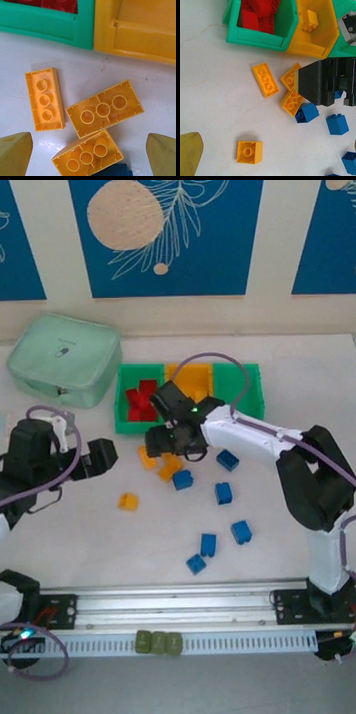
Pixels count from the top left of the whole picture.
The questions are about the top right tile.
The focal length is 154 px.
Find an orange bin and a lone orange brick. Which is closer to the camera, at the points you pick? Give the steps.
Orange bin: pixel (322, 48), depth: about 35.5 cm
Lone orange brick: pixel (249, 151), depth: about 24.0 cm
Compare the depths: 24.0 < 35.5
Closer to the camera: lone orange brick
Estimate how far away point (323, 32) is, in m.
0.376
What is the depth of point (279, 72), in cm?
32.7
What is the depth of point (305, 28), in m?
0.388
